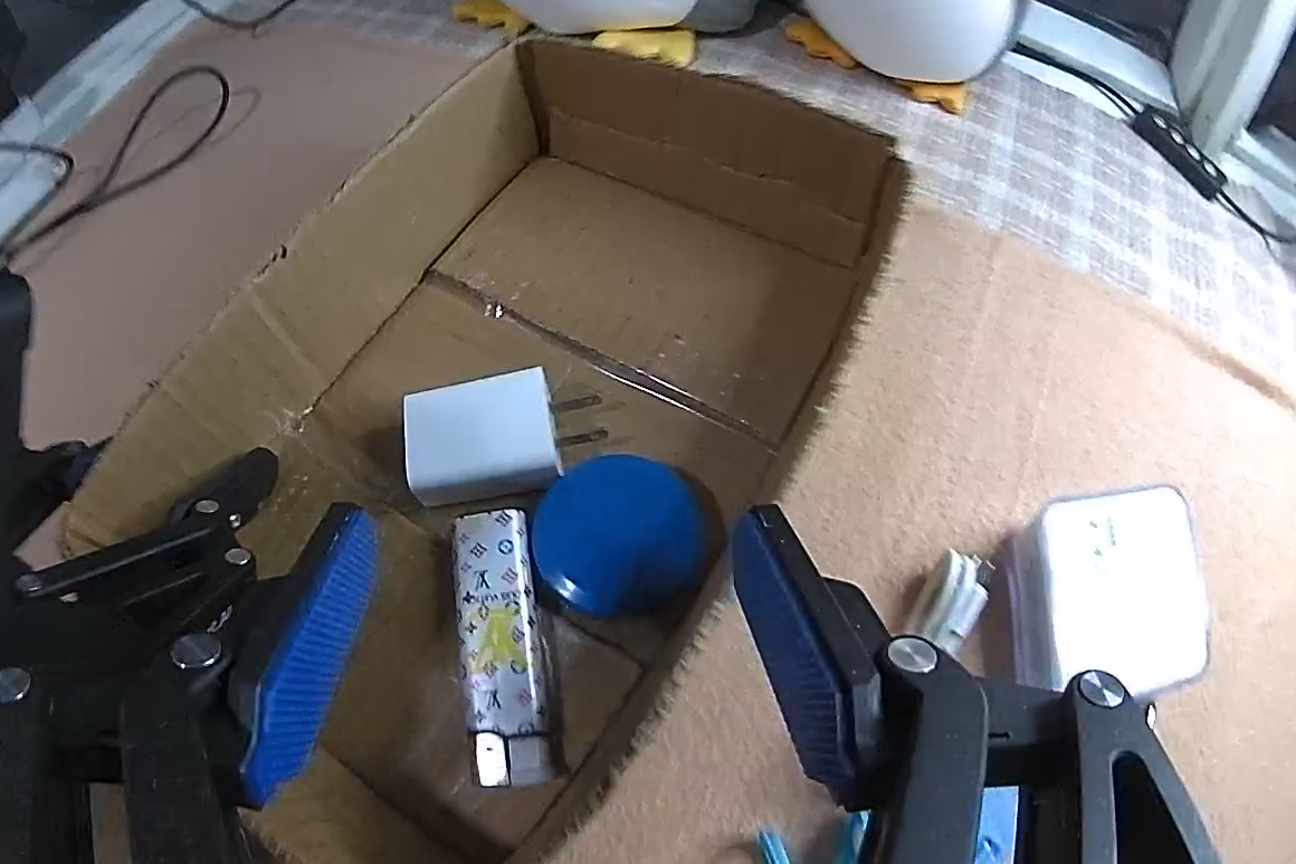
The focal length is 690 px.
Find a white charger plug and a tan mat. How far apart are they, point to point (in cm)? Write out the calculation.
White charger plug: at (477, 445), depth ~ 21.0 cm
Tan mat: at (1053, 367), depth ~ 21.8 cm
Gap across the image ~ 21.9 cm
Depth gap = 21.8 - 21.0 = 0.8 cm
Total distance = sqrt(gap across the image**2 + depth gap**2) = sqrt(21.9**2 + 0.8**2) = 21.9 cm
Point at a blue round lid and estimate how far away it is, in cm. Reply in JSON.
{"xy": [622, 534], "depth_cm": 19.4}
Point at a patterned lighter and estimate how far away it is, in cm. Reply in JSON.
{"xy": [502, 635], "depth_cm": 18.2}
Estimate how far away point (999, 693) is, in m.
0.07
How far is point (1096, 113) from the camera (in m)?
0.29
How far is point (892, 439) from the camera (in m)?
0.22
